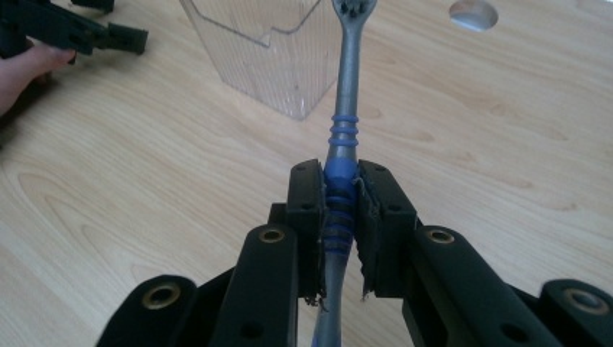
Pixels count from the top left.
[request] Under 50cm from the camera, the surface at (109, 260)? Yes or no?
[reply] yes
[request] In this image, is the surface at (479, 174) over 62cm away from the camera? Yes or no?
[reply] no
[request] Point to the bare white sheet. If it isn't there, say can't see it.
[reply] can't see it
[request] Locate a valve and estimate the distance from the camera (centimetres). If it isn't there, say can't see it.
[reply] can't see it
[request] The surface at (434, 74) or the grey toothbrush at (344, 87): which one is farther away from the camera? If it isn't there, say can't see it.
[reply] the surface at (434, 74)
